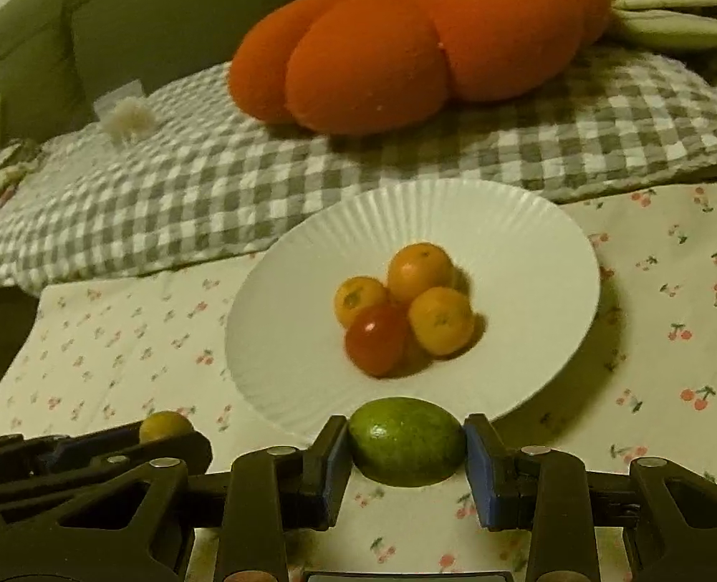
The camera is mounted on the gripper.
From where the picture was taken, the surface at (698, 114) is about 33.2 centimeters away.
Taking depth into account, the surface at (390, 79) and the surface at (301, 59) are 7.5 centimeters apart.
The nearer to the camera, of the surface at (301, 59) and the surface at (243, 526), is the surface at (243, 526).
Of the surface at (22, 451) and the surface at (499, 137), the camera is closer to the surface at (22, 451).
Between the surface at (488, 411) and the surface at (390, 79), the one lying at greater depth is the surface at (390, 79).
